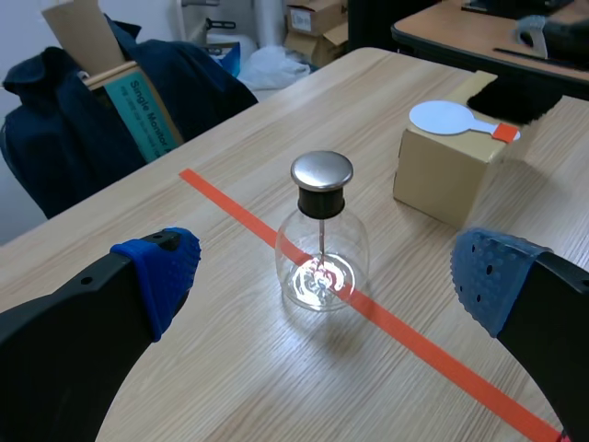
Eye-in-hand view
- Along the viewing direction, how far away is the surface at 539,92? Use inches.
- Close to 15.9 in.
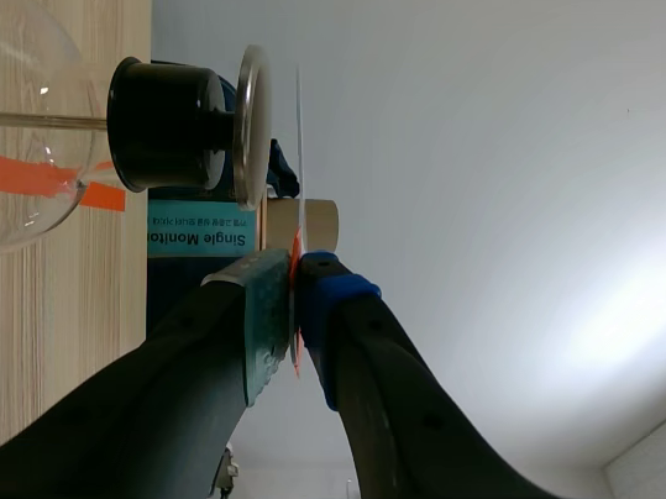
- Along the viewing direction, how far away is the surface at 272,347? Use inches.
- Close to 4.6 in.
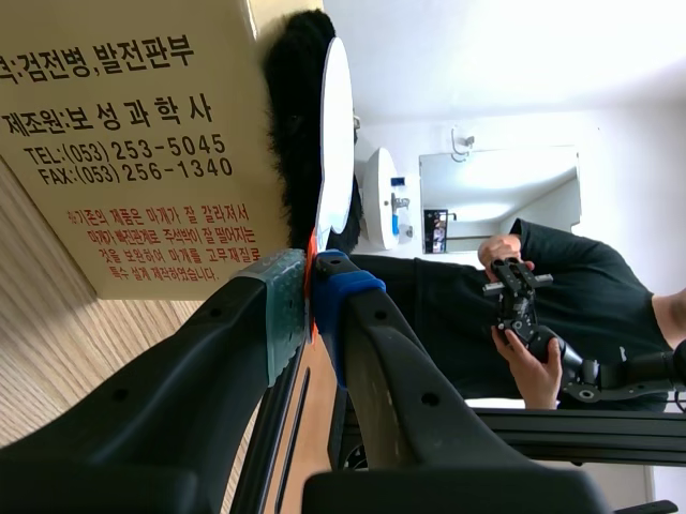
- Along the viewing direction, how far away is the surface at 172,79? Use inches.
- Close to 4.6 in.
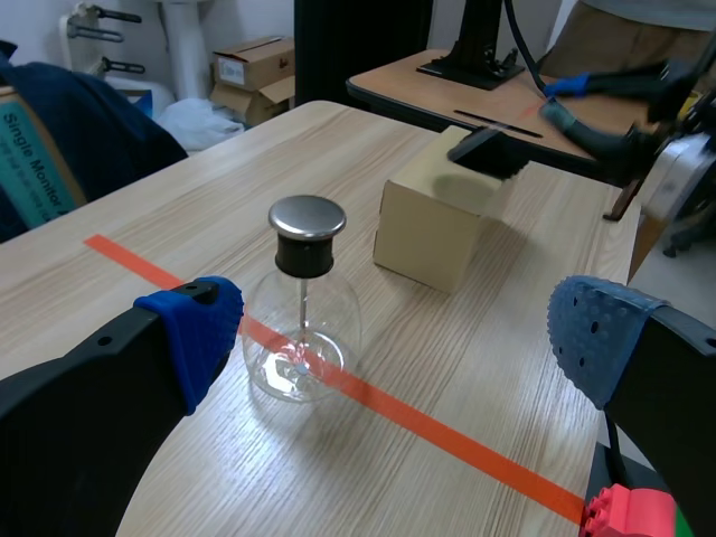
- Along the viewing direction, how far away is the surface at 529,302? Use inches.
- Close to 18.3 in.
